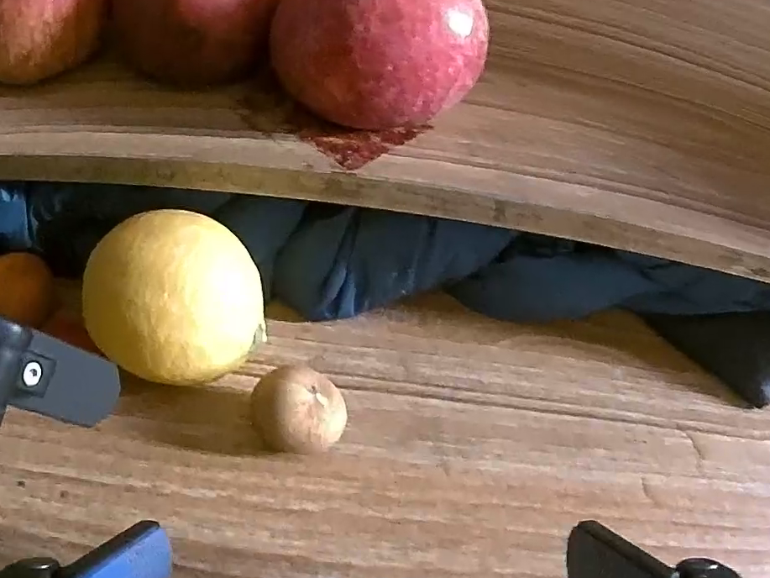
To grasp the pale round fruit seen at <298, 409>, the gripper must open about 2.9 cm.
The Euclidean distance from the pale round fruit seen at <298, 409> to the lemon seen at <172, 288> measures 5.1 cm.
